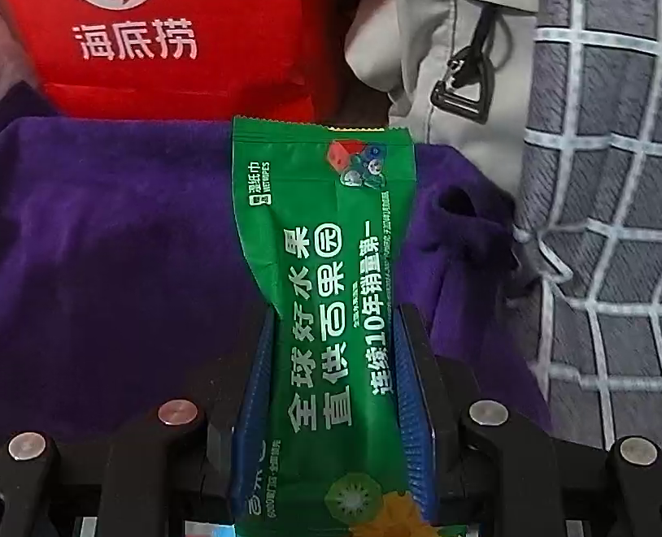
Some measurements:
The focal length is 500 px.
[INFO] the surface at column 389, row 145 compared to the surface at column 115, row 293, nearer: the surface at column 389, row 145
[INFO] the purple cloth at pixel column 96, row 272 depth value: 27.4 cm
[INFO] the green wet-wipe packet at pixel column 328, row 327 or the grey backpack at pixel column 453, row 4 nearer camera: the green wet-wipe packet
